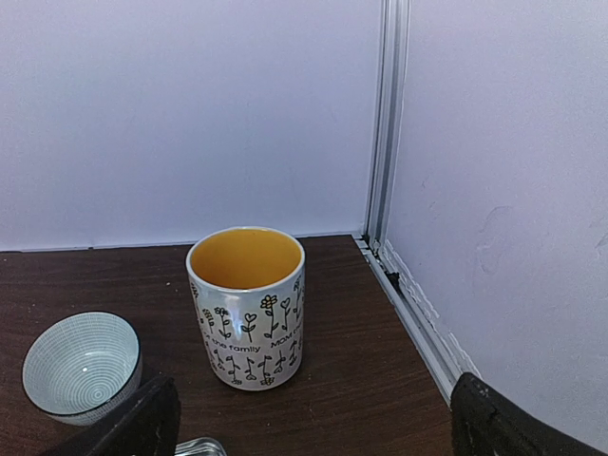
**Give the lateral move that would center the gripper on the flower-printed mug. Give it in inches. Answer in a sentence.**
The side offset from the fingertips to the flower-printed mug works out to 1.7 in to the left.

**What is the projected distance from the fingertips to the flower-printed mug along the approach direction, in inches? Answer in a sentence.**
The axial distance from the jaws to the flower-printed mug is 4.0 in.

